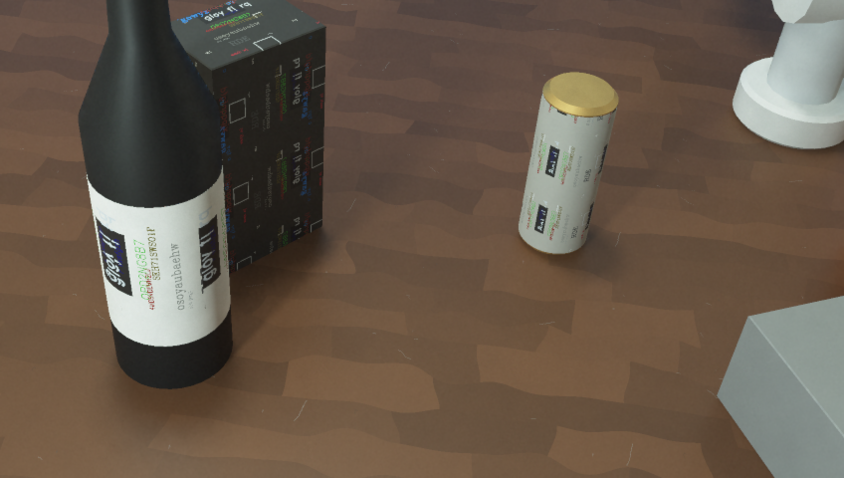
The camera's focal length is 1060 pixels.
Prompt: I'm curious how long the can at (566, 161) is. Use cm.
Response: 13.9 cm, roughly.

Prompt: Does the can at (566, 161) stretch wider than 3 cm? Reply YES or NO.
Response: YES.

